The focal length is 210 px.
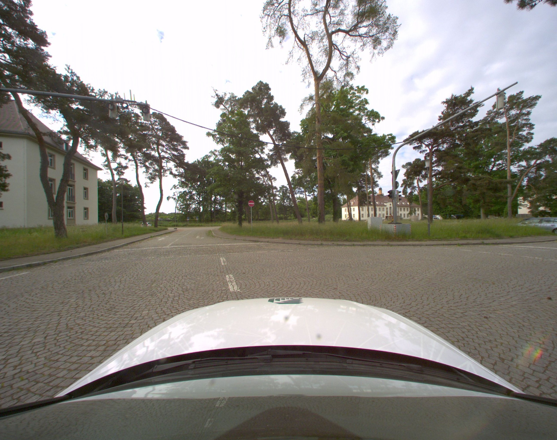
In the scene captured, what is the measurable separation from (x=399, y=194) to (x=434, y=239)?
3.66m

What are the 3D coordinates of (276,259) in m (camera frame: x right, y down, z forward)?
(-0.24, 1.56, 7.99)

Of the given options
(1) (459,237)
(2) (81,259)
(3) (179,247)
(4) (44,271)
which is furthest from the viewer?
(1) (459,237)

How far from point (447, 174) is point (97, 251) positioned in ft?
116

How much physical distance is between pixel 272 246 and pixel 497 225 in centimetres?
1616

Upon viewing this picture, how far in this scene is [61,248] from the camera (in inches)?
441

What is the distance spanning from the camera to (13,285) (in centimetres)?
507

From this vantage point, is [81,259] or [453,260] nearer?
[453,260]

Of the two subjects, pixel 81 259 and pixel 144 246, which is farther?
pixel 144 246

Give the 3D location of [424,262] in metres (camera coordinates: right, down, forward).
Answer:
(4.83, 1.45, 7.09)

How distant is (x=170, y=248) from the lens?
462 inches

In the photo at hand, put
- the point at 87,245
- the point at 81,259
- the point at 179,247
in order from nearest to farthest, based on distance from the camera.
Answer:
the point at 81,259 → the point at 179,247 → the point at 87,245

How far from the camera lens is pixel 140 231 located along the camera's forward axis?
24.5 m

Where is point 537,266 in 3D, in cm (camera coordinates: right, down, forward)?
(760, 142, 621)

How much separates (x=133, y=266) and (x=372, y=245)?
1196 cm

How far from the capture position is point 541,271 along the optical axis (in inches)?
227

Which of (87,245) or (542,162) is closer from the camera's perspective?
(87,245)

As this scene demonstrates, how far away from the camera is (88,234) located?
15217mm

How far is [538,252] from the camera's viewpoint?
28.2ft

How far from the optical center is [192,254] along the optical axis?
9586mm

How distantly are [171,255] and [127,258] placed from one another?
1629mm

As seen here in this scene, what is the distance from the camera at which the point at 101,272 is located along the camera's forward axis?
6131 mm

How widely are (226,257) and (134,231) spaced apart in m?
21.0
